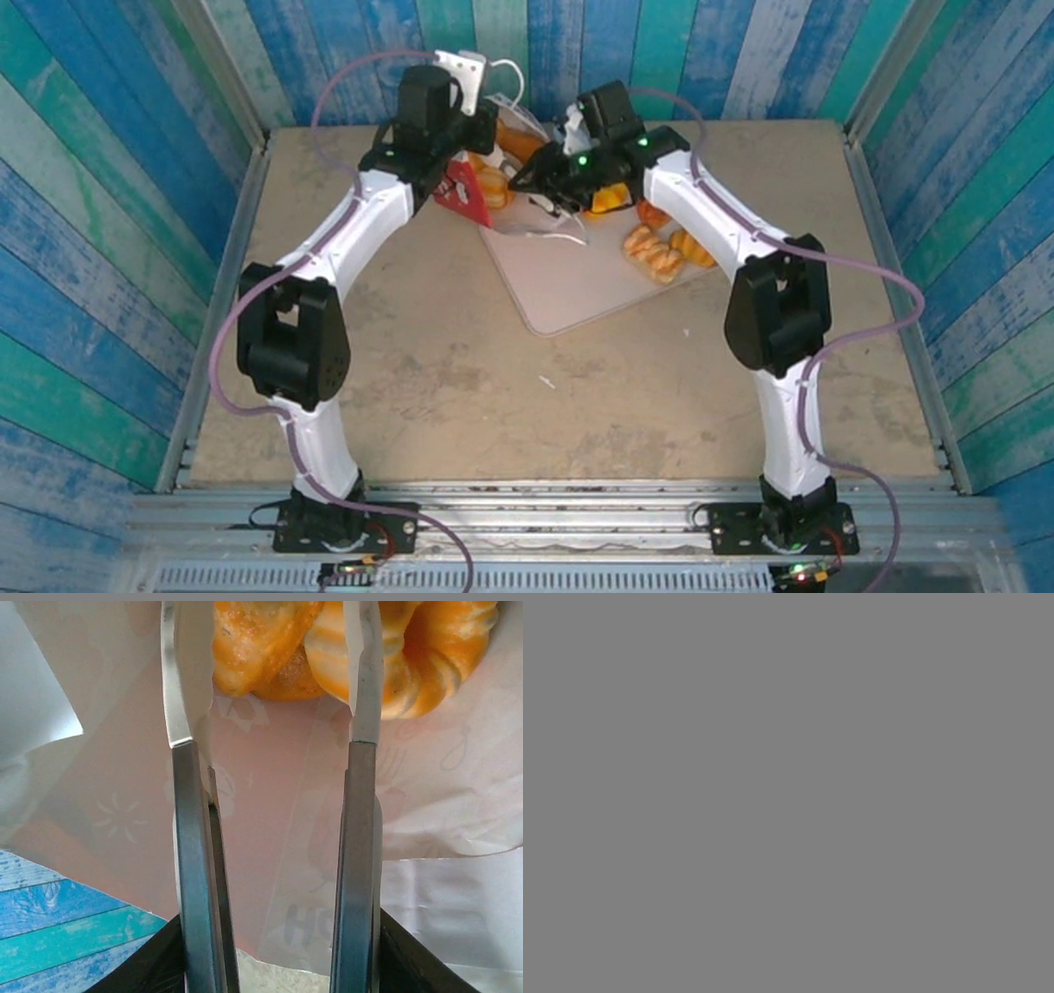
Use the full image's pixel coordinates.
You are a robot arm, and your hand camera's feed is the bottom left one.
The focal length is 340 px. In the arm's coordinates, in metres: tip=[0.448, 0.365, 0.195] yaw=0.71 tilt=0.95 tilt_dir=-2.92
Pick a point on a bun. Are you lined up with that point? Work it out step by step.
Bun: pixel (259, 645)
Where the gripper would land if lowered vertically: (422, 871)
Offset right in the image ≈ -0.064 m
Offset up in the image ≈ 0.104 m
Image right, in the arm's axes = (cos(yaw), sin(yaw)) = (cos(0.71), sin(0.71)) = (0.758, 0.652)
Image up, in the arm's axes = (-sin(yaw), cos(yaw)) = (-0.652, 0.758)
Move = offset right × image right + offset up × image up = -0.064 × (0.758, 0.652) + 0.104 × (-0.652, 0.758) = (-0.116, 0.037) m
Goal = tip + move = (0.448, 0.365) + (-0.116, 0.037) = (0.332, 0.402) m
Distance to move = √((-0.116)² + 0.037²) = 0.122 m
Lined up (within 0.02 m)? 0.122 ≥ 0.02, so no
